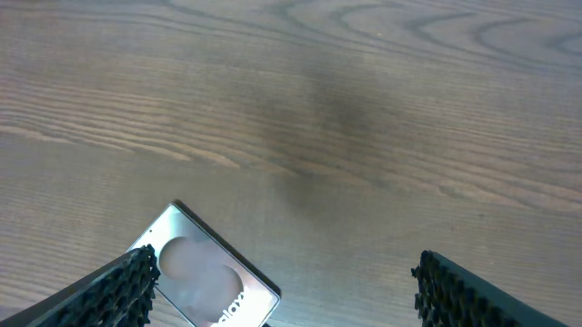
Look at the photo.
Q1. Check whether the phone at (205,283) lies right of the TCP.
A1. no

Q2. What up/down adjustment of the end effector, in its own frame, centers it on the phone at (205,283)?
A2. 18 cm down

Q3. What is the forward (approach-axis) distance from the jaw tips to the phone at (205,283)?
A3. roughly 15 cm

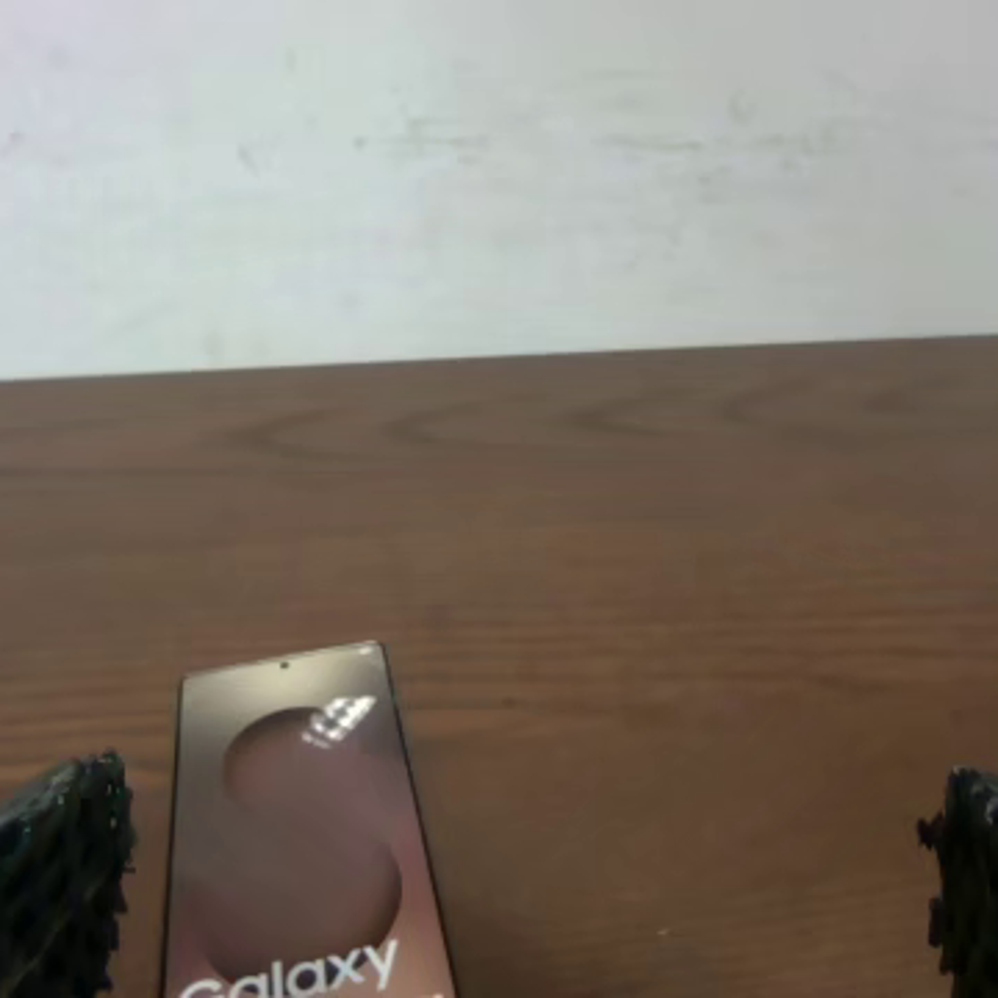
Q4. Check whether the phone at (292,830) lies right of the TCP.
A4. no

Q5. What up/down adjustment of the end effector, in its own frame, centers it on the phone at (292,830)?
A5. 15 cm down

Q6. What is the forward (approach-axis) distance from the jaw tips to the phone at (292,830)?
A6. roughly 14 cm

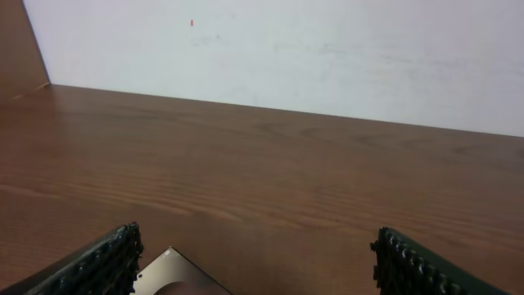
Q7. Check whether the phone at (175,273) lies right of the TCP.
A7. no

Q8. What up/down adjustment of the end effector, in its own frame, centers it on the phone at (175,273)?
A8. 14 cm down

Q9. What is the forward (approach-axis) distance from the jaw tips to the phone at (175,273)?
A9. roughly 10 cm

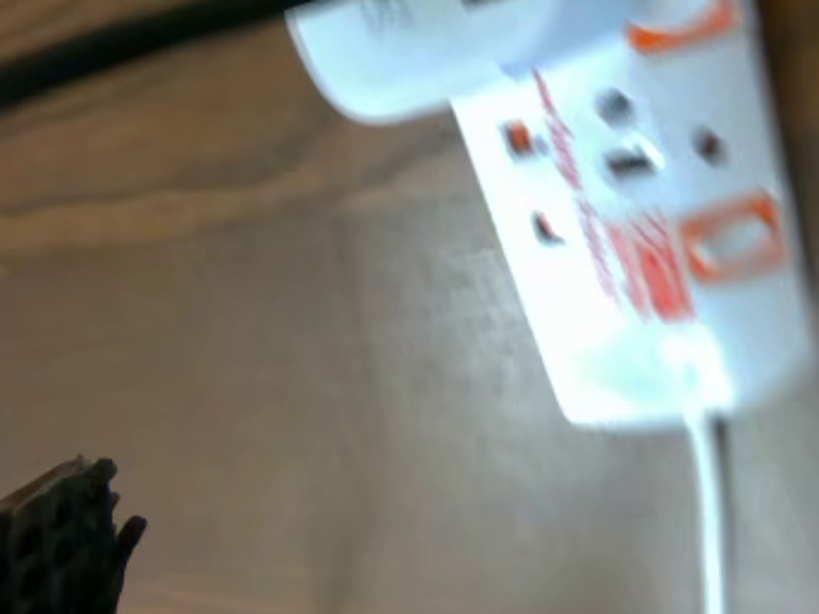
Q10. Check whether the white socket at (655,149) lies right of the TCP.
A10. yes

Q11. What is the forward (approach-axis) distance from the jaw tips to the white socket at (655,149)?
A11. roughly 9 cm

